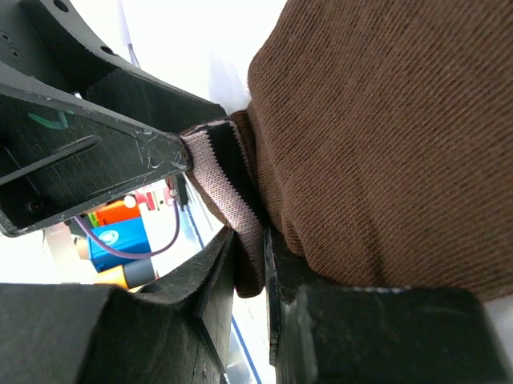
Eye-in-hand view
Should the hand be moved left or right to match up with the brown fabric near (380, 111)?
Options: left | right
right
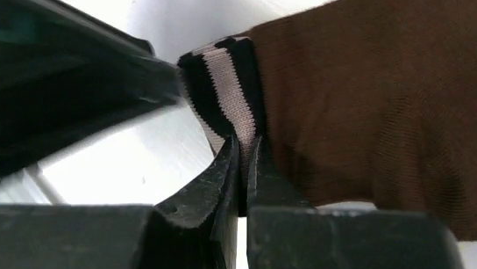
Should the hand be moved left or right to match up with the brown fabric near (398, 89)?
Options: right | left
right
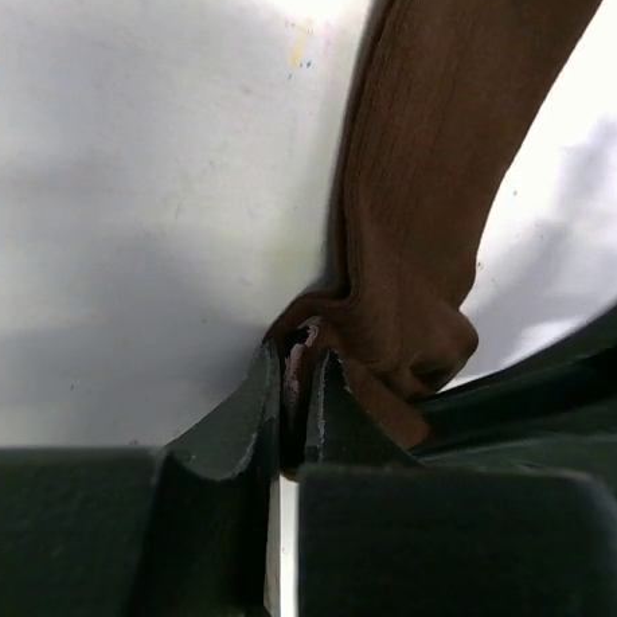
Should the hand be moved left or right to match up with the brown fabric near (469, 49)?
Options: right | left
right
